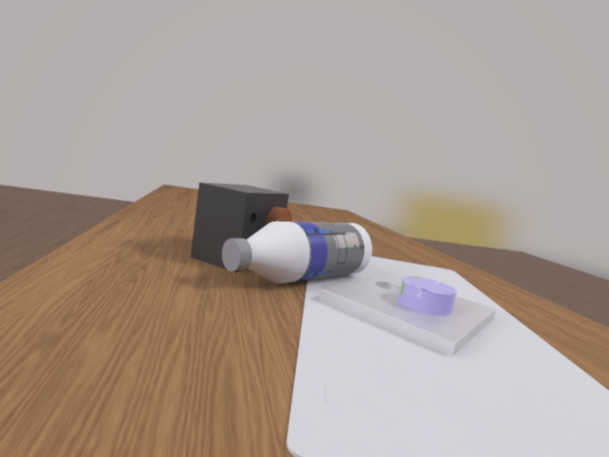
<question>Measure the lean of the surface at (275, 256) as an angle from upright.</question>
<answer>~6°</answer>
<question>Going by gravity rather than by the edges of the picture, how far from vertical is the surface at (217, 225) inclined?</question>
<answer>~0°</answer>
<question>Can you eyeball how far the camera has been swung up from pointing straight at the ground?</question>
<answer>~81°</answer>
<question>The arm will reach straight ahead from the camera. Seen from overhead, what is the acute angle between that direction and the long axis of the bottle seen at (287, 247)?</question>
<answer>~44°</answer>
